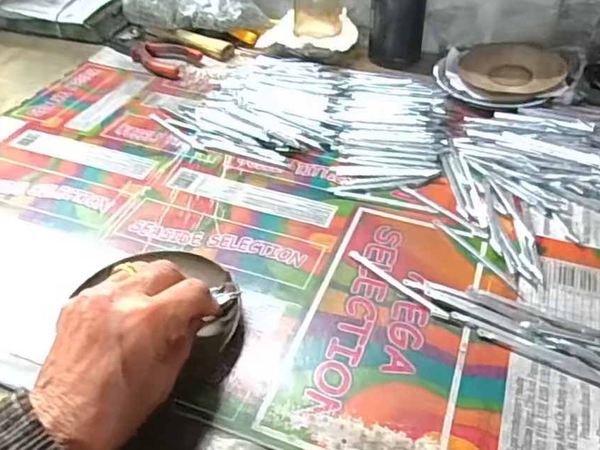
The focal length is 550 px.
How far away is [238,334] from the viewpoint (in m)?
0.378

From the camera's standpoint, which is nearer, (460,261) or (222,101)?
(460,261)

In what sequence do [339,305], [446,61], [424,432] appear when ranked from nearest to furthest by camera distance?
1. [424,432]
2. [339,305]
3. [446,61]

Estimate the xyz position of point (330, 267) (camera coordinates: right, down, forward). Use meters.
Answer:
(0.023, 0.032, 0.421)

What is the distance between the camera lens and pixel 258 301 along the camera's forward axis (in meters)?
0.396

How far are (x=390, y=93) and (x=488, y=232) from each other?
197 millimetres

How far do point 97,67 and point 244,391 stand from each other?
47.6cm

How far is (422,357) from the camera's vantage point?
36.1 cm

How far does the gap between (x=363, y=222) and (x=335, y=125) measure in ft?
0.422

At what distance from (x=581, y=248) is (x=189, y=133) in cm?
37.1

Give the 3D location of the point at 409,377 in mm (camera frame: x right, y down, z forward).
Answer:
(70, 97, 351)

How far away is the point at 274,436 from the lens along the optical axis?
0.319 m

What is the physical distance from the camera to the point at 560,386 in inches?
13.51

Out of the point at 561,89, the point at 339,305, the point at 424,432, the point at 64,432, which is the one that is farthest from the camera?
the point at 561,89

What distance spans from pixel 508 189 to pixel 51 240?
1.247ft

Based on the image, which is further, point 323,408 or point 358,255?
point 358,255

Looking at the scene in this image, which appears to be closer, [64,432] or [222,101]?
[64,432]

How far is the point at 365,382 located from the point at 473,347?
0.078m

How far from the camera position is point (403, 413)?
0.331 meters

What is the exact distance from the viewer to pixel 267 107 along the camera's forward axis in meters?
0.559

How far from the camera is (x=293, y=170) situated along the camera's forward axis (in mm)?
510

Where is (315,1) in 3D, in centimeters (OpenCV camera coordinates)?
(2.0, -27.3, 67.0)

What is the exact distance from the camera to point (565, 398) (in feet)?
1.105
